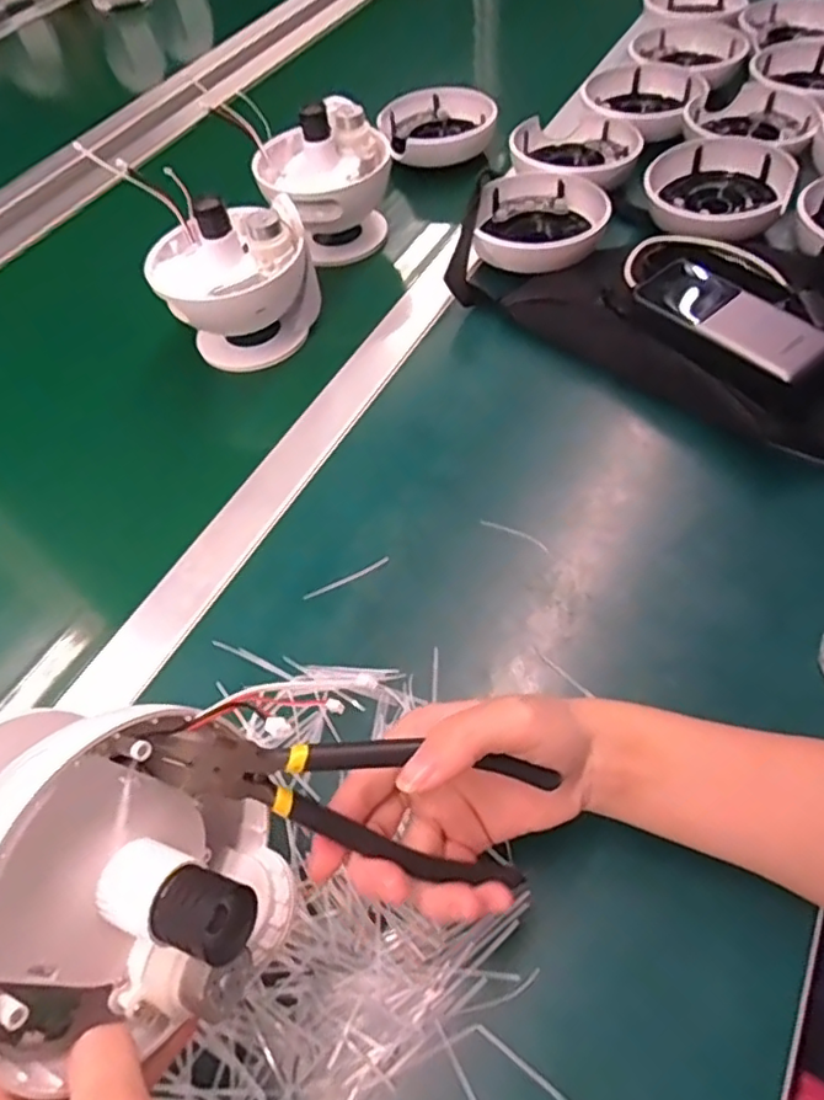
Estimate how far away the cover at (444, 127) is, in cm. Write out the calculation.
Edge pixels: (377, 128), (498, 109)
Actual span ≈ 12.5 cm
Span in the image = √((498 - 377)² + (128 - 109)²) = 122 px
Focal length ≈ 710 px
Distance = focal length × actual span / span in the image = 710 × 12.5 / 122 = 72.7 cm
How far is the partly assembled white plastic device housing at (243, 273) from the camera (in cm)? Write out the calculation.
Edge pixels: (145, 280), (318, 280)
Actual span ≈ 13.4 cm
Span in the image = 318 - 145 = 173 px
Distance = focal length × actual span / span in the image = 710 × 13.4 / 173 = 55.0 cm
